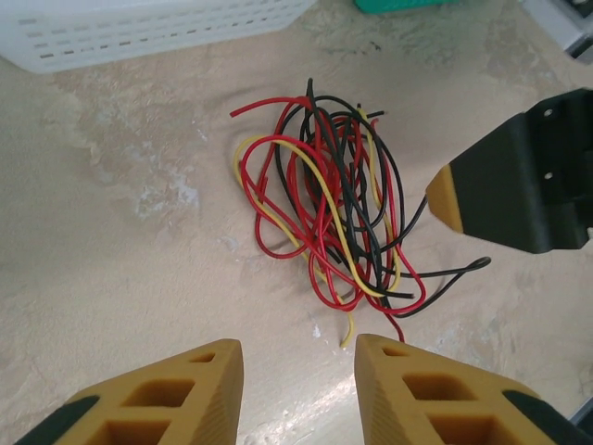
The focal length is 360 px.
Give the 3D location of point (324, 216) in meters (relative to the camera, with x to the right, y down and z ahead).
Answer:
(0.022, -0.002, 0.244)

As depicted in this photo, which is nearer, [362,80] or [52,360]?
[52,360]

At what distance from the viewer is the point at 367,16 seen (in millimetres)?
327

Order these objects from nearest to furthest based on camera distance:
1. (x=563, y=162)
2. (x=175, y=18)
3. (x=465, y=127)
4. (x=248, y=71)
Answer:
(x=563, y=162), (x=175, y=18), (x=248, y=71), (x=465, y=127)

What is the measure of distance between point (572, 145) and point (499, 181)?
0.093ft

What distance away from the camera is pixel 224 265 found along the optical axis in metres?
0.24

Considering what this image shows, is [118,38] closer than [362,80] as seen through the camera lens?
Yes

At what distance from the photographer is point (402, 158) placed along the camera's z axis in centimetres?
31.1

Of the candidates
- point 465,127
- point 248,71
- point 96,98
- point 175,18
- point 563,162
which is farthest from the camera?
point 465,127

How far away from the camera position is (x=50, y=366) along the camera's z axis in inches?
7.91

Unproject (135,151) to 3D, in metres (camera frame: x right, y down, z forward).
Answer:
(-0.104, -0.045, 0.238)

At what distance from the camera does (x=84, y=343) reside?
0.685ft

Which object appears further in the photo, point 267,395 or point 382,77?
point 382,77

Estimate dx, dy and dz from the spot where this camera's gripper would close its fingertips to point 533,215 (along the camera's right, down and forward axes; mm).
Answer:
(100, -36, 57)

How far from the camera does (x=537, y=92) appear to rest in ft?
1.27

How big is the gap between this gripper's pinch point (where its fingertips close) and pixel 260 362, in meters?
0.16

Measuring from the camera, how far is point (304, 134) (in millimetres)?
267

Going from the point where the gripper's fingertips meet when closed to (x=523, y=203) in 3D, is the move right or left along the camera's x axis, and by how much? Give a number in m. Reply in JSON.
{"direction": "right", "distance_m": 0.097}

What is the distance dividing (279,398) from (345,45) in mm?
285

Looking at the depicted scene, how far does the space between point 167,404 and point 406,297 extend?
213mm

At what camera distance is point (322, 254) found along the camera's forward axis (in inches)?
9.68

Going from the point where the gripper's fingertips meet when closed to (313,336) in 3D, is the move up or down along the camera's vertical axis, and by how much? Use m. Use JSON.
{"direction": "down", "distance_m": 0.048}

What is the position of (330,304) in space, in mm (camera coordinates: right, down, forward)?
(26, 58, 248)

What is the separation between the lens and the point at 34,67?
212 mm

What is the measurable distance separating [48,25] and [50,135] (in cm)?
8.2

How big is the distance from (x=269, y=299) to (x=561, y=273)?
297mm
